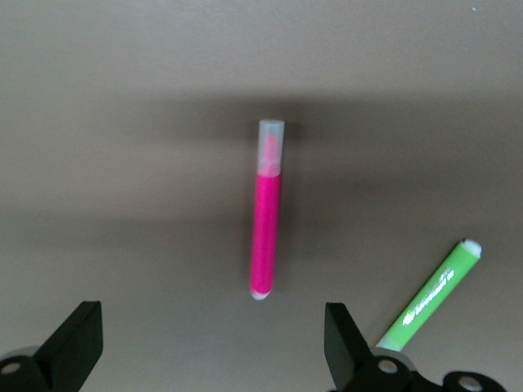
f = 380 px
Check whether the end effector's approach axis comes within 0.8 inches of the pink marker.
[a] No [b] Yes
a
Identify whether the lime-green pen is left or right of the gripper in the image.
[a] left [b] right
b
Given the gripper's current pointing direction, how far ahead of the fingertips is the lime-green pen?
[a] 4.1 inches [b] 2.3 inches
a
